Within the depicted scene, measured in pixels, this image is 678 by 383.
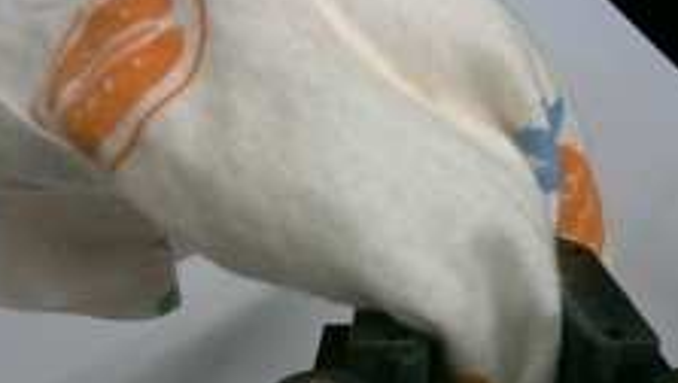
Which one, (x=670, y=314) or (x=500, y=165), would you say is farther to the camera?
(x=670, y=314)

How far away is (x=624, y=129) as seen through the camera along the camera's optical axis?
0.415 m

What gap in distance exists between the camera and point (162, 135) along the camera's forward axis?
79mm

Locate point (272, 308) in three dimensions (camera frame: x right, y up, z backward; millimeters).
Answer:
(-26, -47, -266)

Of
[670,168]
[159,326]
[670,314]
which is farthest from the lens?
[670,168]

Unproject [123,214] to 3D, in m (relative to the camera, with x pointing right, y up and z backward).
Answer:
(-0.038, -0.004, -0.122)

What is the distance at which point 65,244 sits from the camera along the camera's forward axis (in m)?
0.122

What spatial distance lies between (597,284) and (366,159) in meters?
0.036

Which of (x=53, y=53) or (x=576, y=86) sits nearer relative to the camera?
(x=53, y=53)

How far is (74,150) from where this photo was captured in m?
0.086

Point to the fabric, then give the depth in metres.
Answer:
(278, 165), 0.075 metres

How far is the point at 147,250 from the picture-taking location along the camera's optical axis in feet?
0.426

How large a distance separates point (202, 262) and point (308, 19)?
200 mm

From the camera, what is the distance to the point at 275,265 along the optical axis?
7.9cm

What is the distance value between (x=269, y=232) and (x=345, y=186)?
10 mm

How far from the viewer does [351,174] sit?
0.074 meters

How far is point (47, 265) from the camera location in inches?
4.79
